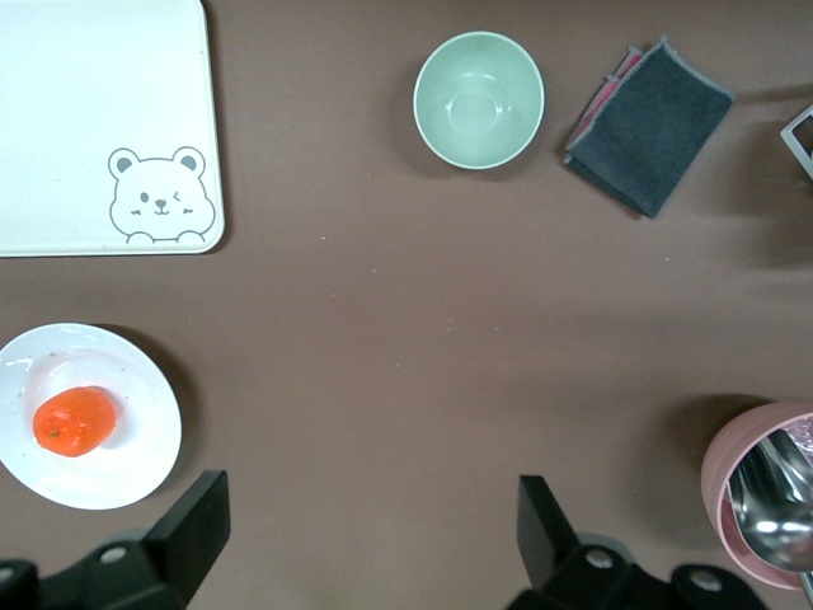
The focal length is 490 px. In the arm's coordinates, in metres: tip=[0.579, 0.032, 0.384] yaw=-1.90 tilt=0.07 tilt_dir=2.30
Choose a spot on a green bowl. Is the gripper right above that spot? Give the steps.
Green bowl: pixel (478, 102)
Going straight down, the gripper lands at: (408, 299)
Error right in the picture ≈ 0.072 m
Error up in the picture ≈ 0.202 m
Picture right, in the arm's axes = (cos(yaw), sin(yaw)) = (cos(-1.90), sin(-1.90)) = (-0.323, -0.946)
Picture up, in the arm's axes = (-sin(yaw), cos(yaw)) = (0.946, -0.323)
Move = error right × picture right + error up × picture up = 0.072 × (-0.323, -0.946) + 0.202 × (0.946, -0.323) = (0.168, -0.133) m
New position = tip + move = (0.579, 0.032) + (0.168, -0.133) = (0.747, -0.101) m
Distance to move = √(0.168² + (-0.133)²) = 0.214 m
Lined up (within 0.02 m)? 0.214 ≥ 0.02, so no
